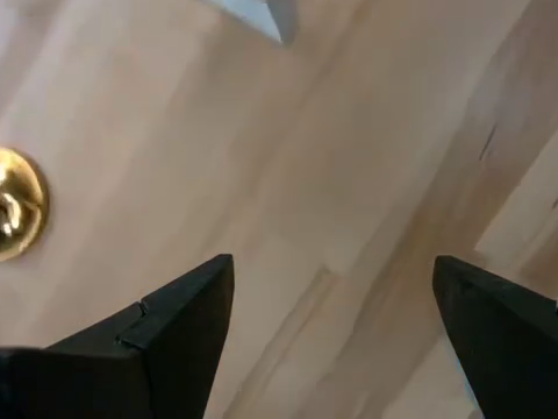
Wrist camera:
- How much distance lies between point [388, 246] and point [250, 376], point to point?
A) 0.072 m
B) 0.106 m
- B
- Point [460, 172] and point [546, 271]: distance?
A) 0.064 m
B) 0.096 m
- A
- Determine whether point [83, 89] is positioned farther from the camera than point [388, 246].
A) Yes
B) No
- A
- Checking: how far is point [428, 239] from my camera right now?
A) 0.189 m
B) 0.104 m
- A
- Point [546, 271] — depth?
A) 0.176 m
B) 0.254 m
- A
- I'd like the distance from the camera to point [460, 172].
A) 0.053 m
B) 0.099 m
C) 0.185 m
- C
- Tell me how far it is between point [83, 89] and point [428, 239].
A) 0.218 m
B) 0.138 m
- A
